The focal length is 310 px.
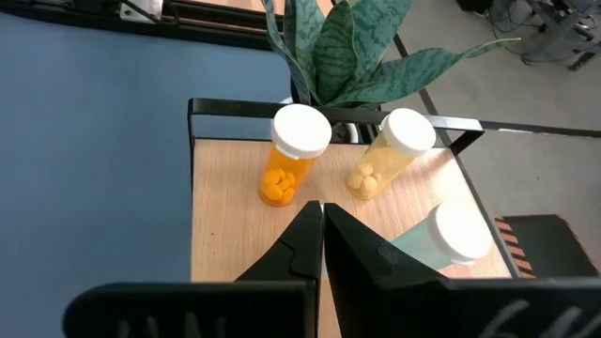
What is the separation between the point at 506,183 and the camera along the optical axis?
182.6 cm

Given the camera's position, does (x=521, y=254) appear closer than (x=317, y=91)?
No

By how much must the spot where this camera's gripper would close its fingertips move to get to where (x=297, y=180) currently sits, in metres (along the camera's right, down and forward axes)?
(-0.011, -0.011, 0.056)

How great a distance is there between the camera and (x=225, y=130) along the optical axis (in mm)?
388

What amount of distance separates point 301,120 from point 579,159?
2.860 metres

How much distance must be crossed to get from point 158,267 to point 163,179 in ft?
0.308

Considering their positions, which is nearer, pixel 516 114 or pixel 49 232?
pixel 49 232

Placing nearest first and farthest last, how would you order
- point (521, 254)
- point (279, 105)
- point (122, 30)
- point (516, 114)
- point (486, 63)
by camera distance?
point (279, 105) → point (122, 30) → point (521, 254) → point (516, 114) → point (486, 63)

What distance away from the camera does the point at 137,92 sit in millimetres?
384

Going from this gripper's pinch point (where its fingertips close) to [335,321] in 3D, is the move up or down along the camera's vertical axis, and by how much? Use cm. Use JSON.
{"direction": "down", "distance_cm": 6.1}

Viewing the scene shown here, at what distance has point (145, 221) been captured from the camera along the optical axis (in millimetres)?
301

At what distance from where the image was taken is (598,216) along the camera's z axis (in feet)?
6.137

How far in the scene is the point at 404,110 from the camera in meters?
0.158

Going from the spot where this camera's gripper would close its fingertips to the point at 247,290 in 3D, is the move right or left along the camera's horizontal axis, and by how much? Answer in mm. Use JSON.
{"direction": "left", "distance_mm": 16}

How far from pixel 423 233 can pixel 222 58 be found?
41.1cm

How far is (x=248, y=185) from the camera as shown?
184mm

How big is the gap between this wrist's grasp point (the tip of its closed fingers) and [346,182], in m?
0.096

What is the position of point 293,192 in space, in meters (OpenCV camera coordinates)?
(-0.003, 0.015, 0.176)

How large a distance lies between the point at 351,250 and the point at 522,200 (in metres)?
2.166

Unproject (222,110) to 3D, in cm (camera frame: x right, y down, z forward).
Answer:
(-4.2, -3.1, 16.8)

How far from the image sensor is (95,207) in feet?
0.970

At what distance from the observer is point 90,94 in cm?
36.4

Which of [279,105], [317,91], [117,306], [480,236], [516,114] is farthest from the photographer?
[516,114]

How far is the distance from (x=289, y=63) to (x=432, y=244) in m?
0.151

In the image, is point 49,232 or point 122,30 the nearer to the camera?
point 49,232

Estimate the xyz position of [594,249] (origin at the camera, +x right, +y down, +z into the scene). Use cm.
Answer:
(167.1, 46.7, 170.1)

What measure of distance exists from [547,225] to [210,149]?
6.977 ft
